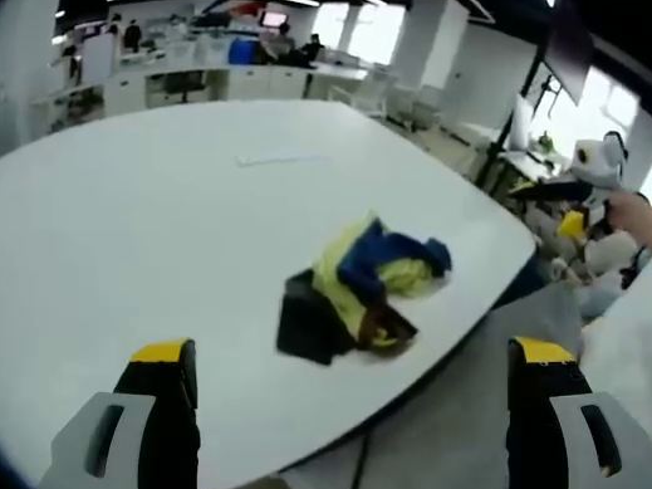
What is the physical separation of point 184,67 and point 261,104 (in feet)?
4.847

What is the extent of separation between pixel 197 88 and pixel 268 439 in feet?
11.092

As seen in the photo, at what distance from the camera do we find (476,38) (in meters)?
3.296

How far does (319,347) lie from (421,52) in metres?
4.640

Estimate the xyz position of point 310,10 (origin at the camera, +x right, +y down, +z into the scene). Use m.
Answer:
(-0.656, -6.791, 5.564)

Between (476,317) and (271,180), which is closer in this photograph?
(476,317)

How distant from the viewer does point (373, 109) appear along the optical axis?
241.9 cm

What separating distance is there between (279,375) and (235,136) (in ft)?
2.239

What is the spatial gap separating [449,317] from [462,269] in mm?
138

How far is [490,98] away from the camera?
3.636 meters

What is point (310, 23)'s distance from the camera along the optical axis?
5722 millimetres

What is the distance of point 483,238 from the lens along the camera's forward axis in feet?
1.924

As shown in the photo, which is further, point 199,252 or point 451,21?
point 451,21

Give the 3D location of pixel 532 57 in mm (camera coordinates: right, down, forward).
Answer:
(3475, -3218, 2655)

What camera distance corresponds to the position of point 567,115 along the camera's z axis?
8.133 ft

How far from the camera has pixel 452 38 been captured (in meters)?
3.105

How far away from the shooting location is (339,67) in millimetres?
3423

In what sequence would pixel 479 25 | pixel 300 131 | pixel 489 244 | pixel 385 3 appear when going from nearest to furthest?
pixel 489 244 < pixel 300 131 < pixel 479 25 < pixel 385 3

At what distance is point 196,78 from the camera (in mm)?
2527

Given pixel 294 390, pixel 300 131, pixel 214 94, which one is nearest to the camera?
pixel 294 390

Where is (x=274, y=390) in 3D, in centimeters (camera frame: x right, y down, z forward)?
(-6.1, 16.4, 26.5)

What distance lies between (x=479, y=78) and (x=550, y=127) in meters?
1.691

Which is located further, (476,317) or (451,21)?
(451,21)
